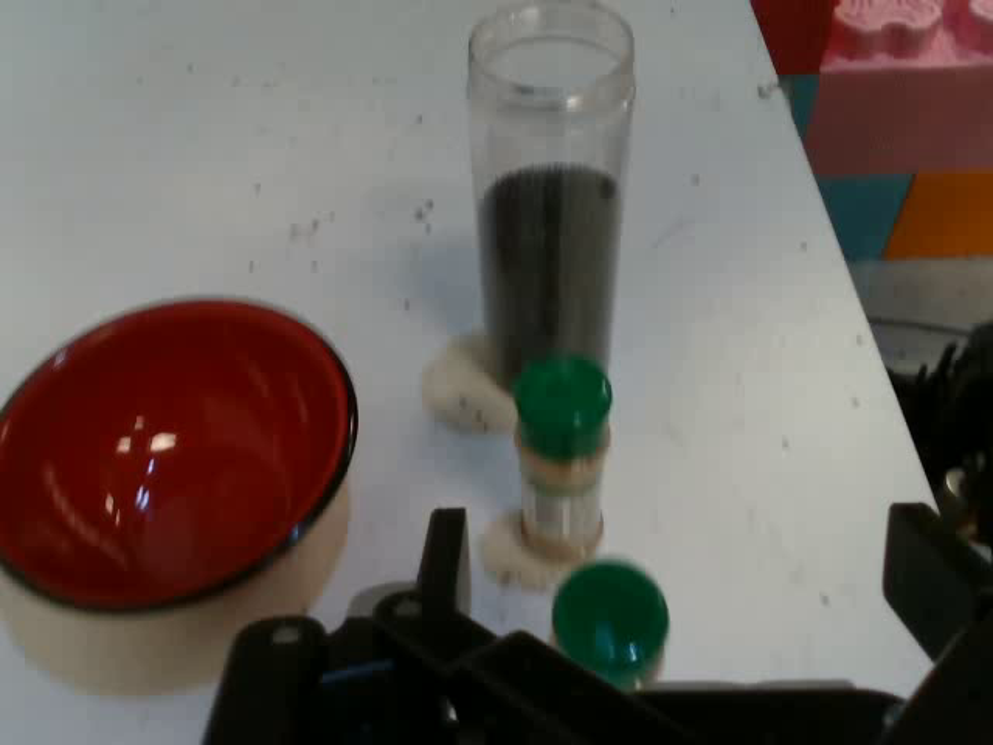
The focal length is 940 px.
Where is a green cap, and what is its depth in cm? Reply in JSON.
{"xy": [563, 396], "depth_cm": 34.5}
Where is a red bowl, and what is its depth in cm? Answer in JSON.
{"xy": [177, 443], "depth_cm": 45.3}
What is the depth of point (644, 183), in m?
0.563
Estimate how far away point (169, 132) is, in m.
0.615
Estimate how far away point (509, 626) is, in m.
0.393
